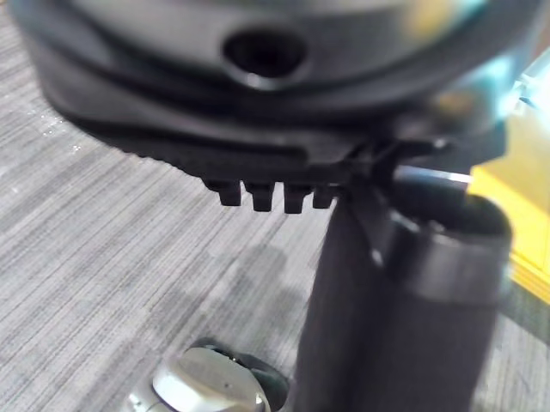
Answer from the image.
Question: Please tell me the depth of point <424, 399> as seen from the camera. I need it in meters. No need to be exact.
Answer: 0.05 meters

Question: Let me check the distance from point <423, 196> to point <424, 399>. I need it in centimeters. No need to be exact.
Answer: 4 centimeters

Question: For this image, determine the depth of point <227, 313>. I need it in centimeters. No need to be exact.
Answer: 50 centimeters

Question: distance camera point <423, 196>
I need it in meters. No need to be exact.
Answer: 0.05 meters

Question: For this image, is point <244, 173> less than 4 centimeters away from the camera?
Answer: No

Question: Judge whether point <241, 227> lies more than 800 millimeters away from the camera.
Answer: No

